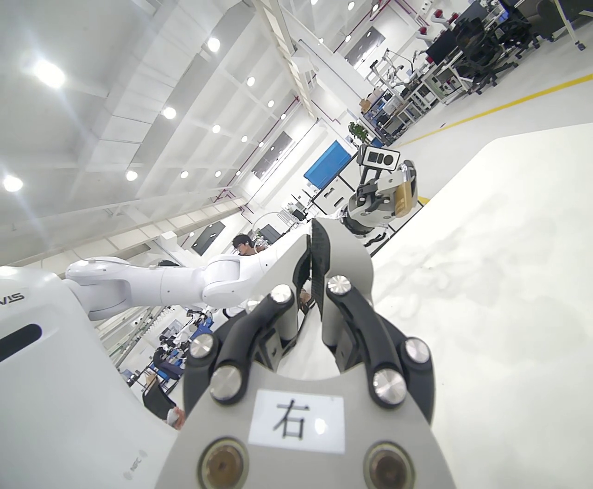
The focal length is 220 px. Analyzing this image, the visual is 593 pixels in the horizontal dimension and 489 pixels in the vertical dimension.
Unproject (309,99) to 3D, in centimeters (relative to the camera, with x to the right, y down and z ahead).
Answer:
(21.9, -362.4, 589.8)

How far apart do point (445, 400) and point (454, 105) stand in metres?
5.748

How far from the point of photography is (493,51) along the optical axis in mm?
3207

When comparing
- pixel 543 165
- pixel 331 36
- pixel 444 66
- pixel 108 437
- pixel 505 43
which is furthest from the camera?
pixel 331 36

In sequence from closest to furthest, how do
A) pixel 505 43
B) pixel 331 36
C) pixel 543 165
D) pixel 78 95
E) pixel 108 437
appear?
pixel 108 437, pixel 543 165, pixel 78 95, pixel 505 43, pixel 331 36

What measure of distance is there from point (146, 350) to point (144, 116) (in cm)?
460.3

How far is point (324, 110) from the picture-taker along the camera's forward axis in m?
6.169

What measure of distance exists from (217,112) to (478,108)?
4647 mm

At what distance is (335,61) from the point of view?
458.2 cm

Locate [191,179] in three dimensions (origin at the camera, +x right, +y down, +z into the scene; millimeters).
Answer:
(-2828, -1371, 5566)

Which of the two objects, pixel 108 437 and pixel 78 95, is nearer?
pixel 108 437

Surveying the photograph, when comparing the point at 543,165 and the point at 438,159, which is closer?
the point at 543,165

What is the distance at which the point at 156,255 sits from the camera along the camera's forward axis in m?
5.382

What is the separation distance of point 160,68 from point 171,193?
302.3cm

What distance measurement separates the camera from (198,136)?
4.595 metres

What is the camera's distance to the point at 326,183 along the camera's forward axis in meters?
2.066

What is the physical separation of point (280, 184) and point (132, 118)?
144.70 inches

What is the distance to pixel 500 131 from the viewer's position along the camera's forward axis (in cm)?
212.6

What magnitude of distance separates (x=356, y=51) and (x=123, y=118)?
5985 mm

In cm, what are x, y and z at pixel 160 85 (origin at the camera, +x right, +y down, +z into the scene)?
(-206.3, -215.6, 303.0)

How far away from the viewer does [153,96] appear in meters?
3.072

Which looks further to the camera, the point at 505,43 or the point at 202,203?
the point at 202,203

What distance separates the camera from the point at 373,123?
19.538 feet
